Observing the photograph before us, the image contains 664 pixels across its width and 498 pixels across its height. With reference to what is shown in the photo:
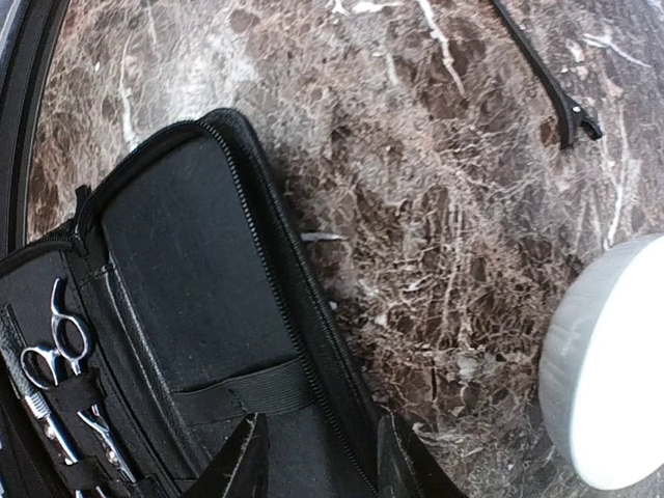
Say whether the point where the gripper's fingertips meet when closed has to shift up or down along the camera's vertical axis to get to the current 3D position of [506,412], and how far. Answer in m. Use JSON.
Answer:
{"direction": "down", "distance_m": 0.036}

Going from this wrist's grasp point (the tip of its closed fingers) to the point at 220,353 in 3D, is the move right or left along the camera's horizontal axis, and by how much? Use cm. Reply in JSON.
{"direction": "left", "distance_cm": 4.2}

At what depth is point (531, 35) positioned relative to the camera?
160mm

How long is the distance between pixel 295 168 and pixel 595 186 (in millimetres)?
169

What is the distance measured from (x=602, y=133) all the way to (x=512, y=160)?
7.5 cm

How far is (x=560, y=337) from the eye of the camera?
0.115 meters

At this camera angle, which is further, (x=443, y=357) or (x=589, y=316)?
(x=443, y=357)

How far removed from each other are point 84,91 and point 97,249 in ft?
0.309

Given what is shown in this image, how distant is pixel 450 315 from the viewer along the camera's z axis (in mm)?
160

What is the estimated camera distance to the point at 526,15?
0.523 feet

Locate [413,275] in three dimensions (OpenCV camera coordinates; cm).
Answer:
(4.2, 1.2, 16.0)

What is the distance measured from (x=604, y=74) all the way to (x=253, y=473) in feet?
0.905

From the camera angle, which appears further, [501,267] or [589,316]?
[501,267]

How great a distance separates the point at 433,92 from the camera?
15.9cm

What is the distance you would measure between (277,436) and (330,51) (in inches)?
7.06

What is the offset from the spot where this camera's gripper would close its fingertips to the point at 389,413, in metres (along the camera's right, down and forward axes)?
(0.033, 0.028, 0.066)

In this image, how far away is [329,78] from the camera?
159 mm

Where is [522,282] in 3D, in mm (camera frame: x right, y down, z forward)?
(101, 17, 160)

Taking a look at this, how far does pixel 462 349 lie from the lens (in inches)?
6.31

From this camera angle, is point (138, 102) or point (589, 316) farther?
point (138, 102)

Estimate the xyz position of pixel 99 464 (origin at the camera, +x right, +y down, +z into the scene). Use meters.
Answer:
(-0.128, 0.123, 0.150)

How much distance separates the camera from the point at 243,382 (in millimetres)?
134

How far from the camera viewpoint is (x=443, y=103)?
0.159 m

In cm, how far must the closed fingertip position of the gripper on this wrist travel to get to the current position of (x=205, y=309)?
6.8

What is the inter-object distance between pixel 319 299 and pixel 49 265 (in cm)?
14.8
